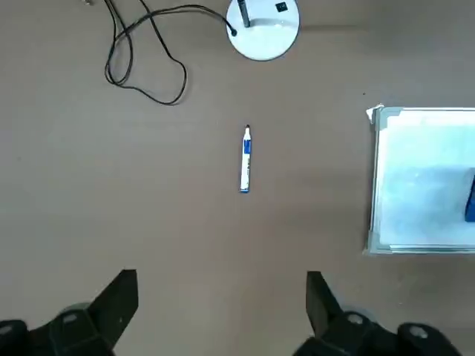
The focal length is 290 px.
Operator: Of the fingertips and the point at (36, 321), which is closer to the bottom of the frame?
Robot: The point at (36, 321) is closer to the bottom edge than the fingertips.
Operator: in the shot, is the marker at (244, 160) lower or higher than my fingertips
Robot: The marker at (244, 160) is higher in the shot.
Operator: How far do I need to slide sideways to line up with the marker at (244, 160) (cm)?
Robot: Should be 1.3 centimetres to the right.
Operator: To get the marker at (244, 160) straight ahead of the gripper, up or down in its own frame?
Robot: The gripper should go up.
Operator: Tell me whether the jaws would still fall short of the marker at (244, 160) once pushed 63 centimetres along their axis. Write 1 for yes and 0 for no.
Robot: 0
